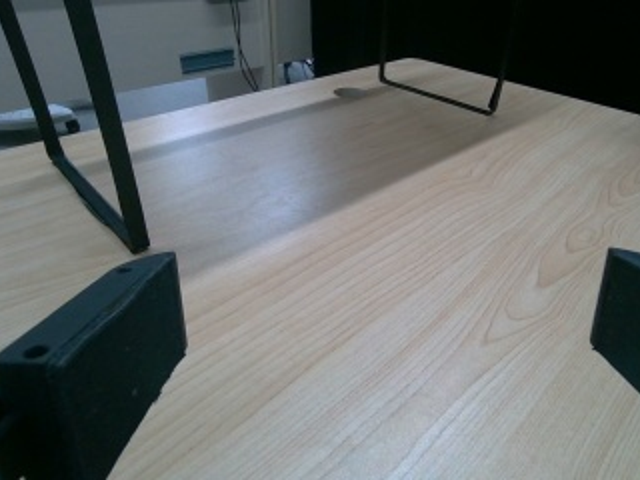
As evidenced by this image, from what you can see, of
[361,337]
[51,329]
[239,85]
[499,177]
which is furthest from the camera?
[239,85]

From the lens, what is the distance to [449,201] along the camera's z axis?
43.3 centimetres

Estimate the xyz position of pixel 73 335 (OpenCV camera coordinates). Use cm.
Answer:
(-3.5, 1.3, 6.3)

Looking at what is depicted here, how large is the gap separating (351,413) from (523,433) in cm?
9.3

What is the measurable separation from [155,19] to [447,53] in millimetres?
1026

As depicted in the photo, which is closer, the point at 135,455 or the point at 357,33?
the point at 135,455

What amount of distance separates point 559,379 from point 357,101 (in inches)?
21.63

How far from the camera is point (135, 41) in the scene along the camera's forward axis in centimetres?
156.1

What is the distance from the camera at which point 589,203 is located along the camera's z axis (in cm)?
43.0

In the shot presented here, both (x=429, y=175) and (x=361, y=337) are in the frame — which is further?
(x=429, y=175)

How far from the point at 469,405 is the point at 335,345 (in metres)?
0.088

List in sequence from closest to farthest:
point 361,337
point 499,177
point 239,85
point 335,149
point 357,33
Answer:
point 361,337 → point 499,177 → point 335,149 → point 357,33 → point 239,85

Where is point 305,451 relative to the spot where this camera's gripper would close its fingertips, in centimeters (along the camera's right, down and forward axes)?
(-2.3, 10.0, 10.8)

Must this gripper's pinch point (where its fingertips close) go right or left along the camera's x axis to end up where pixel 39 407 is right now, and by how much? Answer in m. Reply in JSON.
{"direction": "left", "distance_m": 0.052}

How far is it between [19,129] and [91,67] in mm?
2060

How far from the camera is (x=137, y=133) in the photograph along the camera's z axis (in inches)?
22.74

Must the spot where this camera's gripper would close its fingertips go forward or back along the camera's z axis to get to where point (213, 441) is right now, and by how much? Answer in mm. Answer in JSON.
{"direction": "forward", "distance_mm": 114}

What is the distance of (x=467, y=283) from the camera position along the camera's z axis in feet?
1.077

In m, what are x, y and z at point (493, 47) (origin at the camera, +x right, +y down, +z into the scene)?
(0.491, -0.547, 1.204)

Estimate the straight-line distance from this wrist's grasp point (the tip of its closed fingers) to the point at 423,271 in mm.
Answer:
238

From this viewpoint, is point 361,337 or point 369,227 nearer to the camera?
point 361,337

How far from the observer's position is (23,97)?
1438 mm

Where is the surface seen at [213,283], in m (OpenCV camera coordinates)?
(-0.080, 0.032, 0.331)

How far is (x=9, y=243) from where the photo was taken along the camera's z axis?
374 millimetres

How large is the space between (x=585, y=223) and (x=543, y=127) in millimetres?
268

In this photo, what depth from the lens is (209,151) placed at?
53.3cm

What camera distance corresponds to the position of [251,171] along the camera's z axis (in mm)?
490
